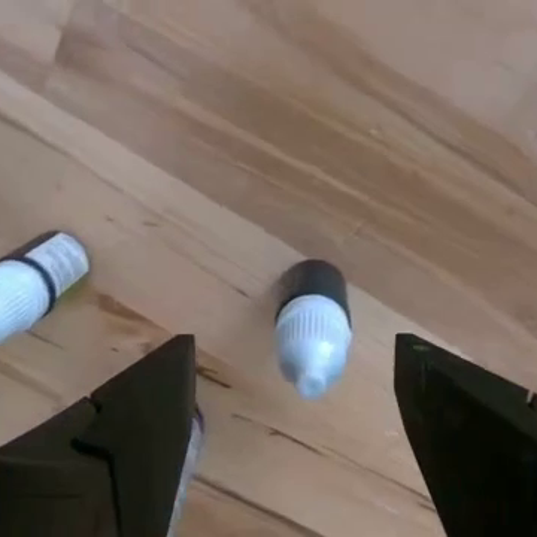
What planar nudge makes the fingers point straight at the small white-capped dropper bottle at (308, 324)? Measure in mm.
1 millimetre to the right, 7 millimetres up

